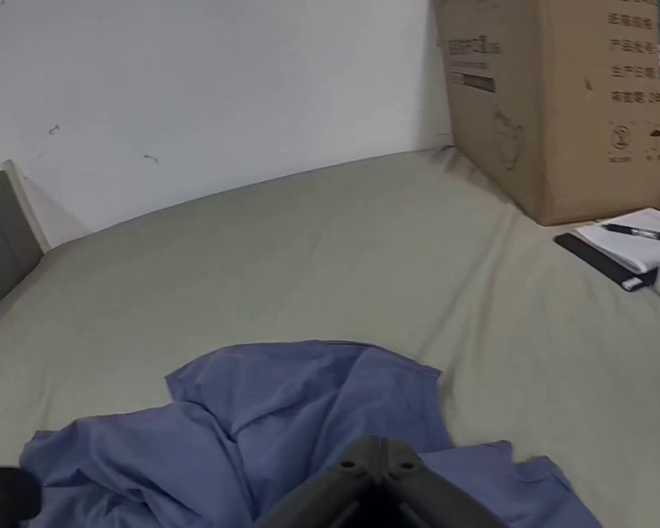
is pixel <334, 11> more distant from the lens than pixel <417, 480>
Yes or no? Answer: yes
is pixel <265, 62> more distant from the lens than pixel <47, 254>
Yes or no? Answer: no
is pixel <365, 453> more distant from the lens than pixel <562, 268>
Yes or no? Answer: no
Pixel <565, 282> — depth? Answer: about 41.7 cm
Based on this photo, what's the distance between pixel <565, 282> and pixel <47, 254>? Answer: about 153.0 cm
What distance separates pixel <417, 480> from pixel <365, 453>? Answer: about 2.0 cm
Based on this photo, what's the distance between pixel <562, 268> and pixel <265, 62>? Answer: about 92.2 cm
